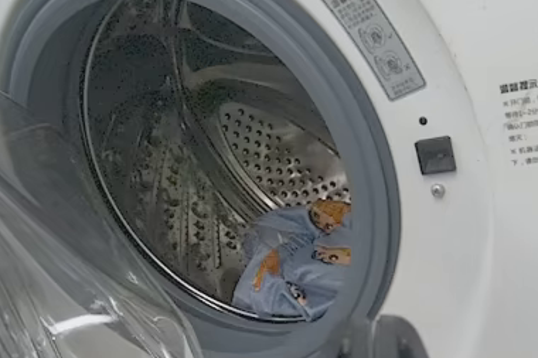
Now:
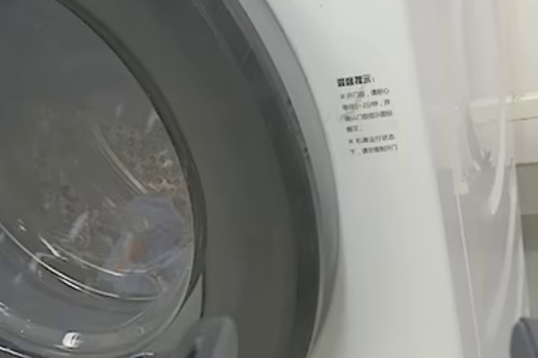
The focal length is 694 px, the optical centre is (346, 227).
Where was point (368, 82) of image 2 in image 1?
[534, 87]
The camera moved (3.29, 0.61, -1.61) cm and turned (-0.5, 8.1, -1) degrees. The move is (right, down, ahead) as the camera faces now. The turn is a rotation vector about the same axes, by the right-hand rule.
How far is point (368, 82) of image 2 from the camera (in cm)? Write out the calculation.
Same point in image 1: (534, 87)
Lens distortion: small
Without the rotation = (534, 87) rotated by (0.5, -8.1, 1) degrees = (435, 87)
Shift in x = 435 − 368 = 67 px
Pixels from centre = 435 − 346 = 89 px
Depth = (focal length × move right − pixels from centre × move ahead) / shift = (694 × 3.29 − 89 × (-1.61)) / 67 = (2283.26 − (-143.29)) / 67 = 2426.55 / 67 = 36.2 cm
